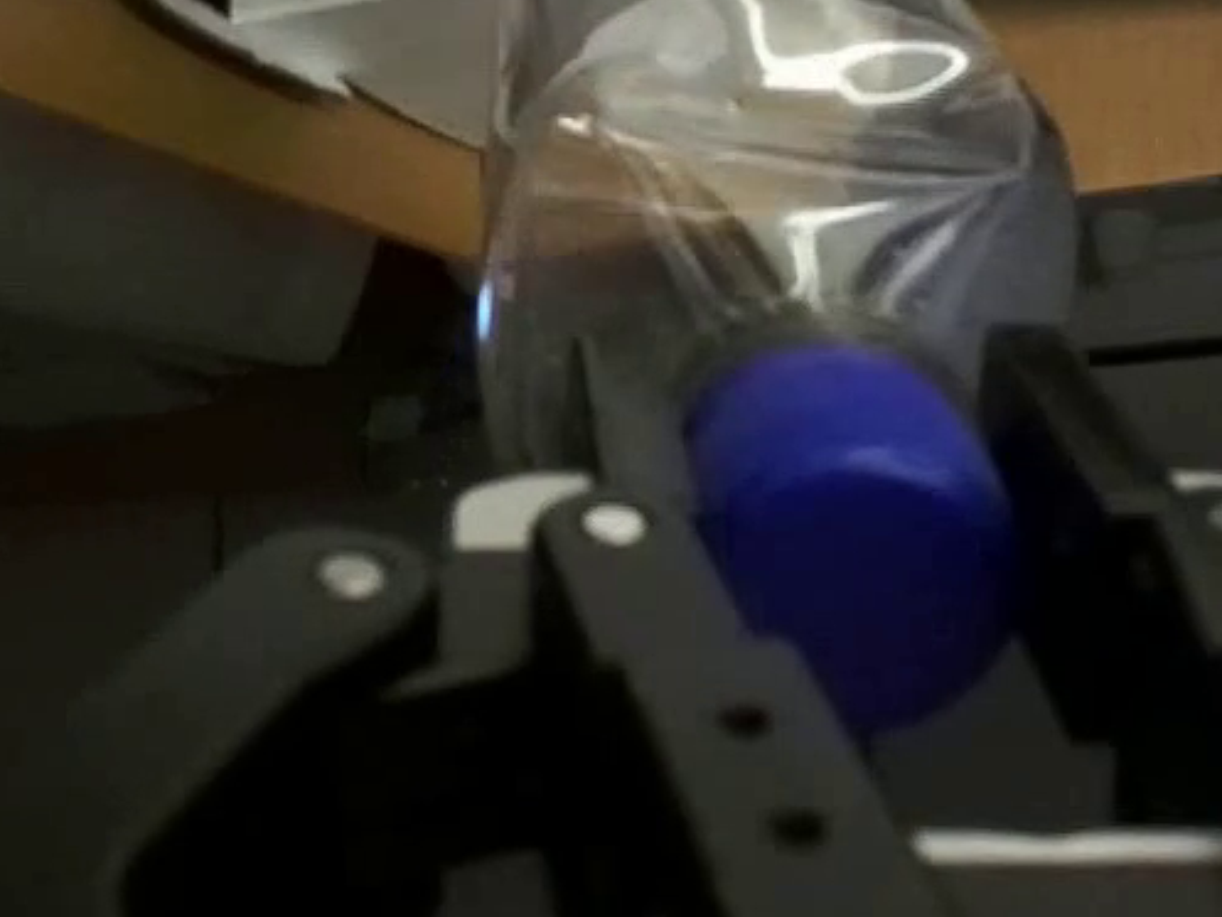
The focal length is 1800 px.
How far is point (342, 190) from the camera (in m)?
0.513
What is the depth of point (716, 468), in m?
0.152
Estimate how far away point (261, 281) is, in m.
2.746
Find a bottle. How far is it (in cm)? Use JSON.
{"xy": [778, 161], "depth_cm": 18.3}
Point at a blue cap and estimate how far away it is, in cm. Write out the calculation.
Location: (854, 517)
Edge pixels: (772, 351), (948, 702)
Apparent span = sqrt((948 - 772)^2 + (702 - 351)^2) = 393 px
Physical span ≈ 3.4 cm
Depth = focal length * physical span / apparent span = 1800 * 3.4 / 393 = 15.6 cm
